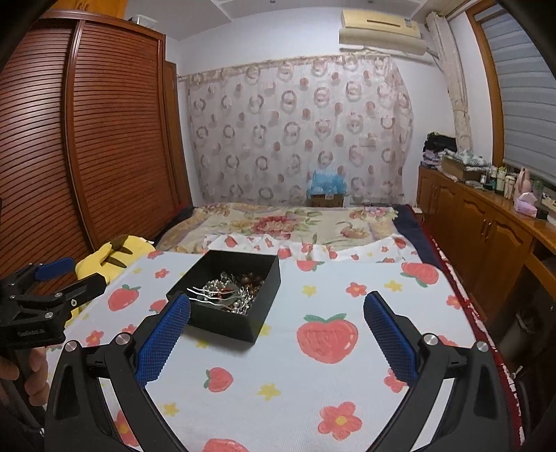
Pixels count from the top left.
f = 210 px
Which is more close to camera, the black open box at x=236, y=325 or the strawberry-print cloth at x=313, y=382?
the strawberry-print cloth
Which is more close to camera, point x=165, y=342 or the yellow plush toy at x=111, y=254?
point x=165, y=342
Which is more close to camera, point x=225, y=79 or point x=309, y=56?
point x=309, y=56
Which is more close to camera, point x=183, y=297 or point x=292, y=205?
point x=183, y=297
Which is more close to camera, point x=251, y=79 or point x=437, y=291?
point x=437, y=291
